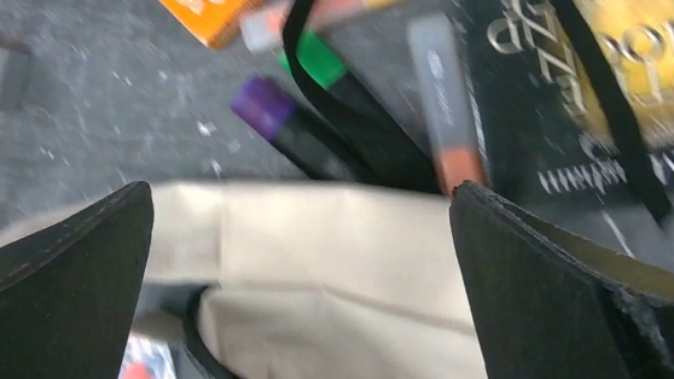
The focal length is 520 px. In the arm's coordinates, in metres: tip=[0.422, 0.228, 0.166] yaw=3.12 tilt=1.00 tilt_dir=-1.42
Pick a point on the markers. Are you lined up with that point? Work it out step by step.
Markers: pixel (356, 104)
Where the gripper would land, going straight down: (363, 186)
Gap right in the image ≈ -0.007 m
Gap up in the image ≈ 0.045 m
Image right, in the arm's axes = (cos(yaw), sin(yaw)) = (cos(3.12), sin(3.12)) = (-1.000, 0.022)
Image up, in the arm's axes = (-sin(yaw), cos(yaw)) = (-0.022, -1.000)
Move = gap right * image right + gap up * image up = -0.007 * (-1.000, 0.022) + 0.045 * (-0.022, -1.000) = (0.006, -0.045) m
Target = tip + move = (0.422, 0.228) + (0.006, -0.045) = (0.428, 0.183) m
Length of the move = sqrt(0.006^2 + (-0.045)^2) = 0.045 m
Lined up (within 0.02 m)? 0.045 >= 0.02, so no
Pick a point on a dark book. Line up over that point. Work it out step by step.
Dark book: pixel (643, 23)
Where the gripper would land, going straight down: (363, 186)
Gap right in the image ≈ 0.132 m
Gap up in the image ≈ 0.077 m
Image right, in the arm's axes = (cos(yaw), sin(yaw)) = (cos(3.12), sin(3.12)) = (-1.000, 0.022)
Image up, in the arm's axes = (-sin(yaw), cos(yaw)) = (-0.022, -1.000)
Move = gap right * image right + gap up * image up = 0.132 * (-1.000, 0.022) + 0.077 * (-0.022, -1.000) = (-0.134, -0.074) m
Target = tip + move = (0.422, 0.228) + (-0.134, -0.074) = (0.288, 0.154) m
Length of the move = sqrt((-0.134)^2 + (-0.074)^2) = 0.153 m
Lined up to begin with (within 0.02 m)? 0.153 >= 0.02, so no
